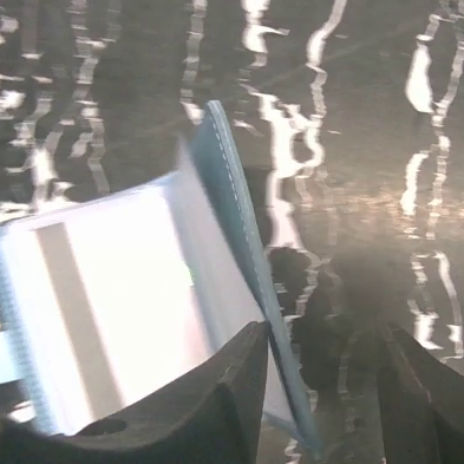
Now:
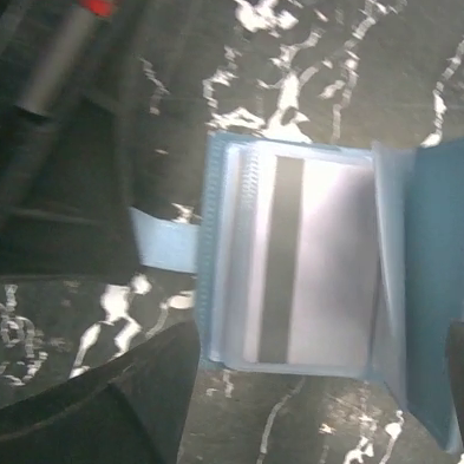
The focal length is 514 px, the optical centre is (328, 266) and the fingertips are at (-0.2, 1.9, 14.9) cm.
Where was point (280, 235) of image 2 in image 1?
[69, 303]
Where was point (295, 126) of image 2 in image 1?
[62, 197]
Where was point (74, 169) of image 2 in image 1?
out of view
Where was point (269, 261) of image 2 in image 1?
[71, 332]
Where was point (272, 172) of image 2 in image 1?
[37, 249]
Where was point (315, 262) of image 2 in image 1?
[120, 314]
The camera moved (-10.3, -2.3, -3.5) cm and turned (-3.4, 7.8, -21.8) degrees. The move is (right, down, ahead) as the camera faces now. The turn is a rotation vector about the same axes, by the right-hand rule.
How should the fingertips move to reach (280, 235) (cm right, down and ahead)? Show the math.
Same point in image 1: (69, 303)
Lens distortion: small
Corrected for the turn = (69, 303) rotated by (3.4, -7.8, 21.8) degrees = (-14, 154)
Disparity in x = -14 - 280 = -294 px
Pixels from centre = -14 - 328 = -342 px
Depth = (focal length * move right - pixels from centre * move ahead) / disparity = (514 * (-10.3) - (-342) * (-3.5)) / (-294) = (-5294.2 - 1197) / (-294) = -6491.2 / (-294) = 22.1 cm
Right of the camera = (x - centre x) * depth / focal length = (280 - 328) * 22.1 / 514 = -2.1 cm
Down from the camera = (y - centre y) * depth / focal length = (235 - 266) * 22.1 / 514 = -1.3 cm
Offset = (right, down, depth) - fingertips = (-2.1, -1.3, 22.1) - (-0.2, 1.9, 14.9) = (-1.9, -3.2, 7.2) cm
Between the fingers? no
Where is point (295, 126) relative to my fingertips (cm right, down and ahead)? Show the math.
Same point in image 1: (62, 197)
Lens distortion: small
Corrected for the turn = (62, 197) rotated by (3.4, -7.8, 21.8) degrees = (19, 42)
Disparity in x = 19 - 295 = -276 px
Pixels from centre = 19 - 328 = -309 px
Depth = (focal length * move right - pixels from centre * move ahead) / disparity = (514 * (-10.3) - (-309) * (-3.5)) / (-276) = (-5294.2 - 1081.5) / (-276) = -6375.7 / (-276) = 23.1 cm
Right of the camera = (x - centre x) * depth / focal length = (295 - 328) * 23.1 / 514 = -1.5 cm
Down from the camera = (y - centre y) * depth / focal length = (126 - 266) * 23.1 / 514 = -6.3 cm
Offset = (right, down, depth) - fingertips = (-1.5, -6.3, 23.1) - (-0.2, 1.9, 14.9) = (-1.3, -8.2, 8.2) cm
Between the fingers? no
